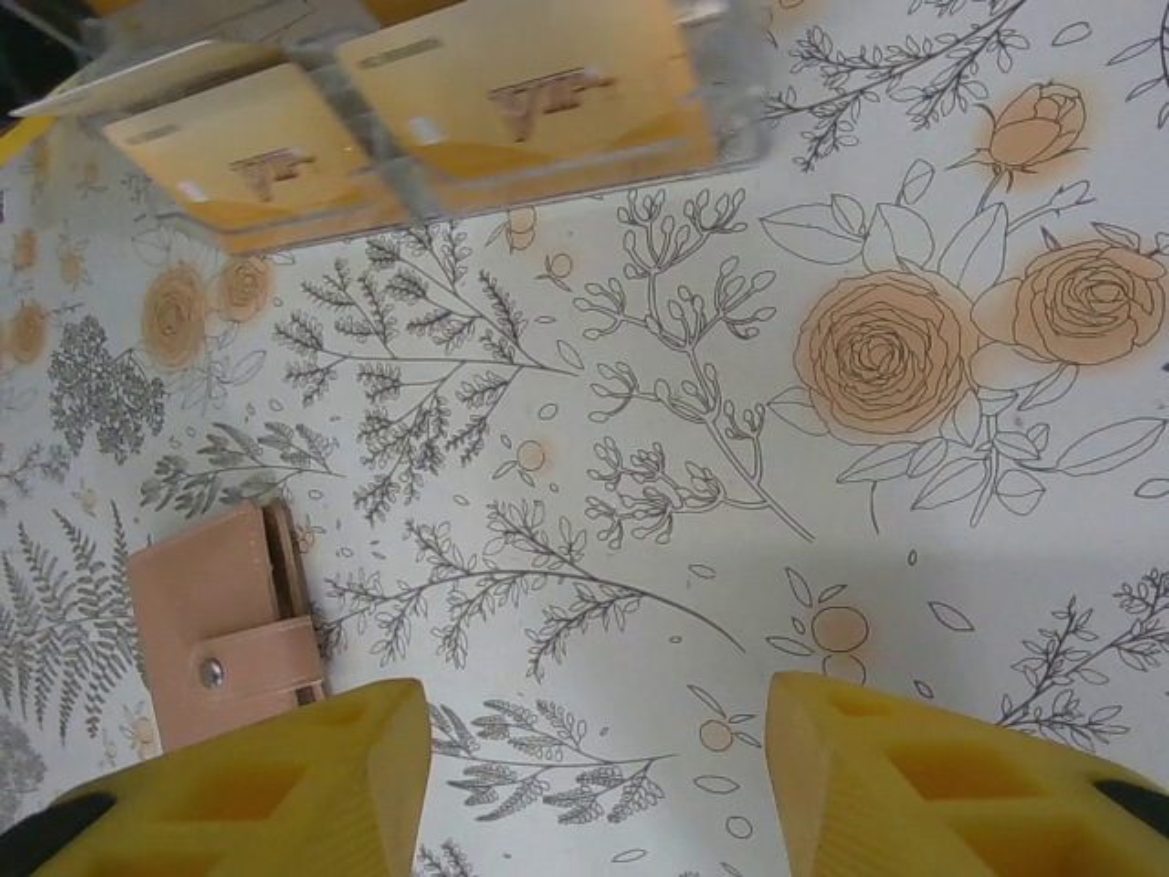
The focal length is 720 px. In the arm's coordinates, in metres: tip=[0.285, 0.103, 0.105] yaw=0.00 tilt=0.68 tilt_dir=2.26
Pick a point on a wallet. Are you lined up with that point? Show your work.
Wallet: pixel (216, 589)
Spot straight below the gripper: (765, 603)
Gap right in the picture ≈ -0.181 m
Gap up in the picture ≈ -0.004 m
Picture right, in the arm's axes = (cos(yaw), sin(yaw)) = (cos(0.00), sin(0.00)) = (1.000, 0.000)
Picture up, in the arm's axes = (-sin(yaw), cos(yaw)) = (0.000, 1.000)
Move = gap right · picture right + gap up · picture up = -0.181 · (1.000, 0.000) + (-0.004) · (0.000, 1.000) = (-0.181, -0.004) m
New position = tip + move = (0.285, 0.103) + (-0.181, -0.004) = (0.104, 0.099) m
Length of the move = √((-0.181)² + (-0.004)²) = 0.181 m
Lined up (within 0.02 m)? 0.181 ≥ 0.02, so no
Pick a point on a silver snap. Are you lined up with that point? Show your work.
Silver snap: pixel (209, 671)
Spot straight below the gripper: (765, 603)
Gap right in the picture ≈ -0.175 m
Gap up in the picture ≈ -0.029 m
Picture right, in the arm's axes = (cos(yaw), sin(yaw)) = (cos(0.00), sin(0.00)) = (1.000, 0.000)
Picture up, in the arm's axes = (-sin(yaw), cos(yaw)) = (0.000, 1.000)
Move = gap right · picture right + gap up · picture up = -0.175 · (1.000, 0.000) + (-0.029) · (0.000, 1.000) = (-0.175, -0.029) m
New position = tip + move = (0.285, 0.103) + (-0.175, -0.029) = (0.110, 0.074) m
Length of the move = √((-0.175)² + (-0.029)²) = 0.177 m
Lined up (within 0.02 m)? 0.177 ≥ 0.02, so no
